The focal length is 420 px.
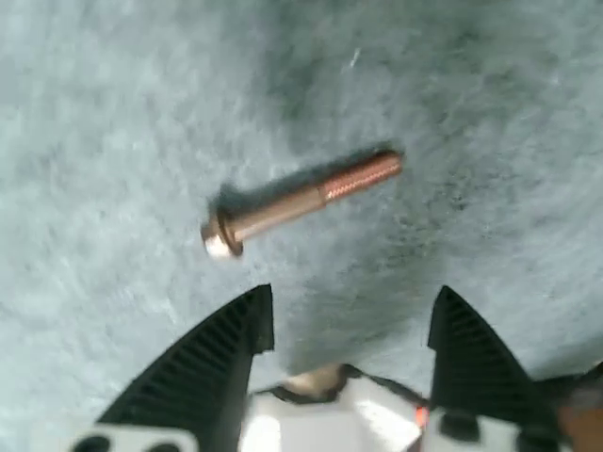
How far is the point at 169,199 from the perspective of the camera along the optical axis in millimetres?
160

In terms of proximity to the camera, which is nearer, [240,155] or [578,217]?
[240,155]

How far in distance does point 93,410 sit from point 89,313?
9.0 cm

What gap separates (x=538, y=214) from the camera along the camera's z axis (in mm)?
173

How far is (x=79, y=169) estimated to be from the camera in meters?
0.15

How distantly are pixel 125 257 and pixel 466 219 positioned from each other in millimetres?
141

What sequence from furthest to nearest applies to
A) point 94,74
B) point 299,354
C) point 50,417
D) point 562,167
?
point 50,417
point 299,354
point 562,167
point 94,74

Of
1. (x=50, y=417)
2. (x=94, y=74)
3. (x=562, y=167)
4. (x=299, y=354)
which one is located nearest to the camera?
(x=94, y=74)

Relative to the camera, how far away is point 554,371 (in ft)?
0.82

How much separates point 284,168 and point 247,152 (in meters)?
0.01

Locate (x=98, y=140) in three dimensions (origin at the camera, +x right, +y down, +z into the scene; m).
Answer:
(-0.069, -0.029, 0.145)

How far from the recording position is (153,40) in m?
0.13

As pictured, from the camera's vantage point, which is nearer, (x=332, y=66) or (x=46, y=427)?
(x=332, y=66)

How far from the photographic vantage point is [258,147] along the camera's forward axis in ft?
0.49

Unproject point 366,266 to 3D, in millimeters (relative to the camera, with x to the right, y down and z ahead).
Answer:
(29, 17, 186)

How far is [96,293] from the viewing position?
0.619ft

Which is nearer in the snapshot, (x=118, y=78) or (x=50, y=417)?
(x=118, y=78)

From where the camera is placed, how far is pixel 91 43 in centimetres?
12.6

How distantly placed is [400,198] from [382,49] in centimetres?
5.7

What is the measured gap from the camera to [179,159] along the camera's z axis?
15.1 cm

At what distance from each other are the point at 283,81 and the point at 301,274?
0.09m

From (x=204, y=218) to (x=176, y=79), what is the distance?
0.05 metres

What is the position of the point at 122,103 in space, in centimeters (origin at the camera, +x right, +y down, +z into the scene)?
(-5.7, -4.0, 13.7)
